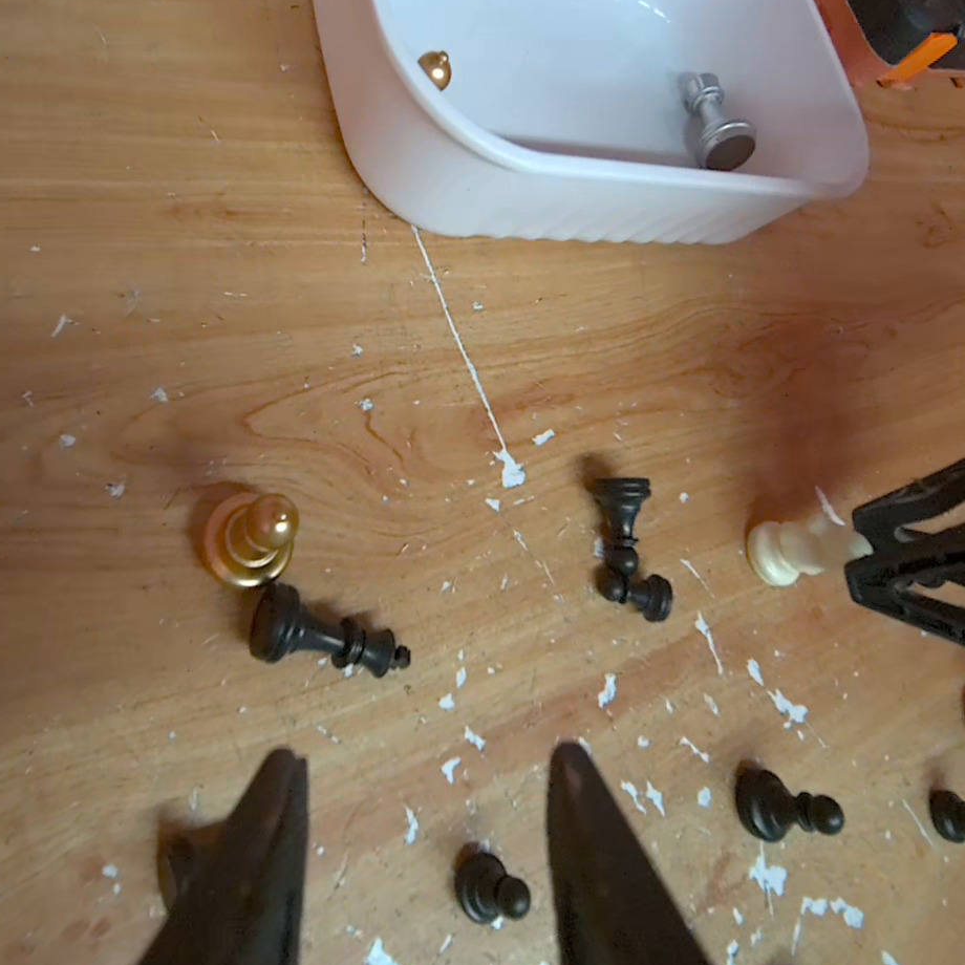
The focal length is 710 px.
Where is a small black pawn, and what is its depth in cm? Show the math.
Location: (487, 885)
Opposite edges: (457, 862), (517, 919)
Size in pixels = √((517 − 457)² + (919 − 862)²) = 83 px
Physical size ≈ 2.2 cm
Depth = focal length × physical size / size in pixels = 710 × 2.2 / 83 = 18.8 cm
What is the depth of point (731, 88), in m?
0.367
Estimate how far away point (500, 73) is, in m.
0.314
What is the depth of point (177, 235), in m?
0.225
